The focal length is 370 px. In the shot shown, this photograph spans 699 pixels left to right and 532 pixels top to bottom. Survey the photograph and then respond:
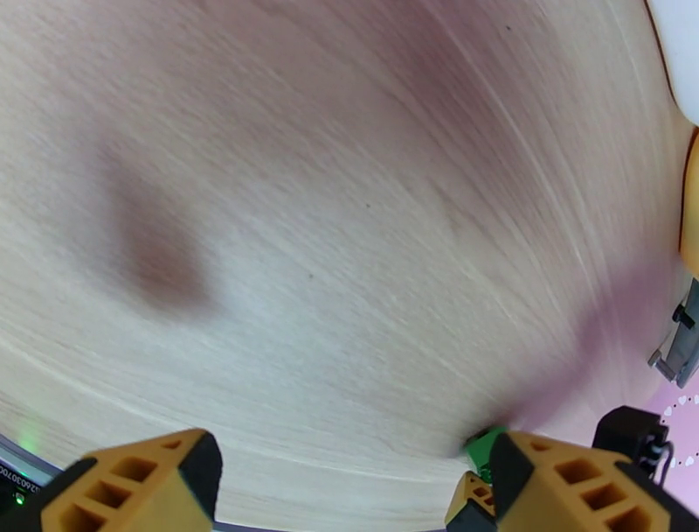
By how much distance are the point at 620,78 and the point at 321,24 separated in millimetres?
139

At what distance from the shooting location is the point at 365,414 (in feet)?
0.553

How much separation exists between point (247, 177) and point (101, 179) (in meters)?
0.044

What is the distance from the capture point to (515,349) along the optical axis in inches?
7.16

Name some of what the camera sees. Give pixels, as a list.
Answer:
- dark strip (9, 475)

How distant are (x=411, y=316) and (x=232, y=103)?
100 mm

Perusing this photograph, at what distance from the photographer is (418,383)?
0.168 meters

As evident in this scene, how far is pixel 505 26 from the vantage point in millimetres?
91

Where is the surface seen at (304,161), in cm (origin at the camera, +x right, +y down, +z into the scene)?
(-1.3, -3.1, 9.9)

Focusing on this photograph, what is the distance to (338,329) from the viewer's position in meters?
0.135

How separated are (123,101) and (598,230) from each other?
20.7 centimetres

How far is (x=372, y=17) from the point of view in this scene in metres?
0.081

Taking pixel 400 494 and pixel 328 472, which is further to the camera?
pixel 400 494

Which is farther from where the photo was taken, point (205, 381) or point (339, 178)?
point (205, 381)

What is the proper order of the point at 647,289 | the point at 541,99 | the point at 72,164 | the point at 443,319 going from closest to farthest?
1. the point at 72,164
2. the point at 541,99
3. the point at 443,319
4. the point at 647,289

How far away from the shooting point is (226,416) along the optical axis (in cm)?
14.2

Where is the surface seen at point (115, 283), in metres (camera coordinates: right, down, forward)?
(-0.075, 0.003, 0.097)

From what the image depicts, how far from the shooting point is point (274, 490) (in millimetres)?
188
